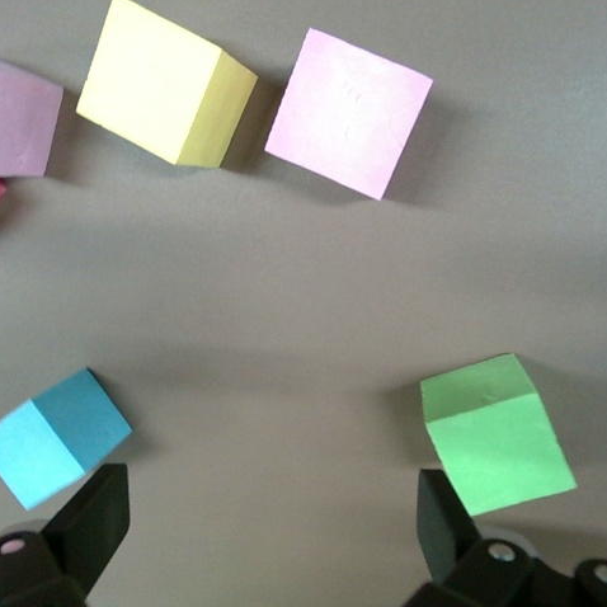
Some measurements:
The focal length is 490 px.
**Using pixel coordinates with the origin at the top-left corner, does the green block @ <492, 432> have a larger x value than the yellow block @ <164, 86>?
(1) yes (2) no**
1

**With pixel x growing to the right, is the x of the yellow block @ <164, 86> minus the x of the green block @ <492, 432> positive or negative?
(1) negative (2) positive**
1

